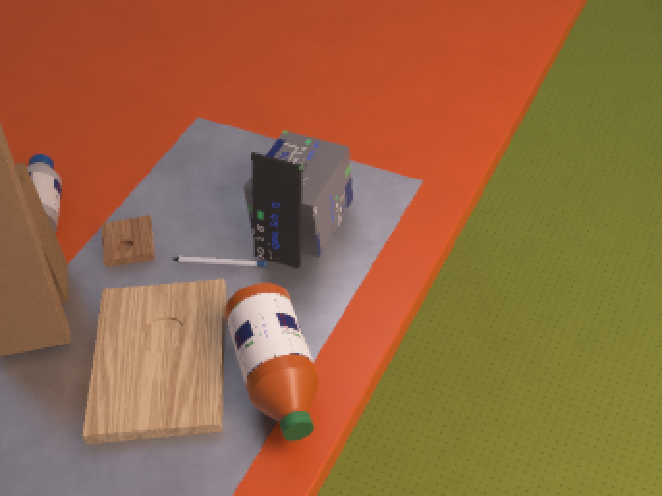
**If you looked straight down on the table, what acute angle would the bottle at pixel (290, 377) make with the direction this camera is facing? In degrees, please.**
12

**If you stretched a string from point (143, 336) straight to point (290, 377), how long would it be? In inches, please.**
8

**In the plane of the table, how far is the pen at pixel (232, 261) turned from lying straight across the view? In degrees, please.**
8

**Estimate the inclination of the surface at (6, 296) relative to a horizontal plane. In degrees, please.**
74

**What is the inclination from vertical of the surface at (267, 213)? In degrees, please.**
14

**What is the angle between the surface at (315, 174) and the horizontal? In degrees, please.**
1

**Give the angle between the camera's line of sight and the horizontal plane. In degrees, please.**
47

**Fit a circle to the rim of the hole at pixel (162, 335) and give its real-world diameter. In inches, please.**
2

